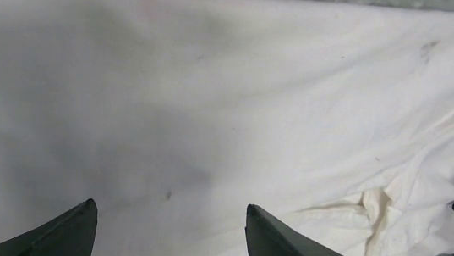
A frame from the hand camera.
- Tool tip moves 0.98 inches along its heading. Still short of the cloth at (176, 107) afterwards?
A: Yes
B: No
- A
